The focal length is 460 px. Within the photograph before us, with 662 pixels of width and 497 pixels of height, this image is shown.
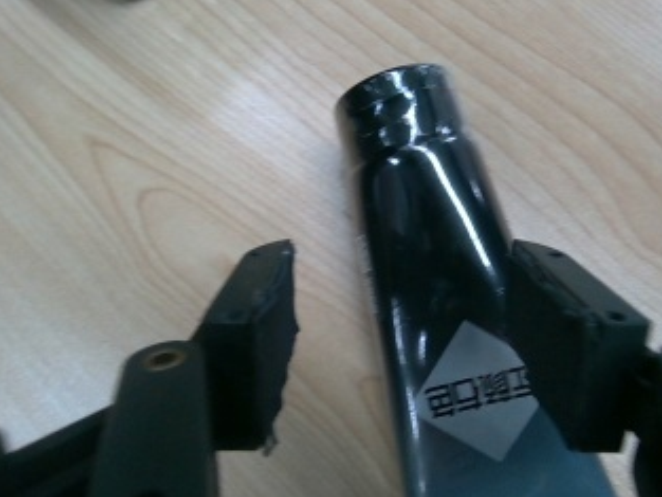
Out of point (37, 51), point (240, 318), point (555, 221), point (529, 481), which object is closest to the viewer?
point (240, 318)

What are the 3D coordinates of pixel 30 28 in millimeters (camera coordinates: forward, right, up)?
(187, -117, 86)

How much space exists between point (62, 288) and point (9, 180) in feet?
0.154

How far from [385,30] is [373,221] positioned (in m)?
0.087

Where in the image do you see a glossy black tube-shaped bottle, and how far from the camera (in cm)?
(426, 208), 10.7 cm

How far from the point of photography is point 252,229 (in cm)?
15.9

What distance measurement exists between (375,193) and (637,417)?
0.082 metres

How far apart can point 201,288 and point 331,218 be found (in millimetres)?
49

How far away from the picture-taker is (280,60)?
174 mm

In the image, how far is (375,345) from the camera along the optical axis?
0.146m

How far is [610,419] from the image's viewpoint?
6.9 cm

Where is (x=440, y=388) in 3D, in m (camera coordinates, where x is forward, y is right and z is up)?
(0.101, 0.025, -0.031)

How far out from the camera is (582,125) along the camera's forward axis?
0.157 metres

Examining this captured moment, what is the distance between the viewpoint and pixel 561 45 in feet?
0.541

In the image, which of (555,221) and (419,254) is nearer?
(419,254)

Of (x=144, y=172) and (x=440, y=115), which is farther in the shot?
(x=144, y=172)

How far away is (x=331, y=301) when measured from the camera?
151 millimetres

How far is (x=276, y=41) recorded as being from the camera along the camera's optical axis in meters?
0.176
